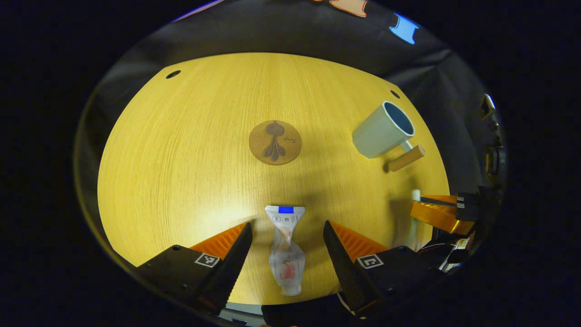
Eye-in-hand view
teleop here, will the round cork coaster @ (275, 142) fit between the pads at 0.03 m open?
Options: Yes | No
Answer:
No
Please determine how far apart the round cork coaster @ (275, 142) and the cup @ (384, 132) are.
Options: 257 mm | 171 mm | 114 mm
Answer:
171 mm
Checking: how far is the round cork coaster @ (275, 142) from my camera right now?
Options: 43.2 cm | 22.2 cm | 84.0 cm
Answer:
22.2 cm
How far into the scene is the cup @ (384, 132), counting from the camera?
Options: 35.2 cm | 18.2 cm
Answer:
18.2 cm
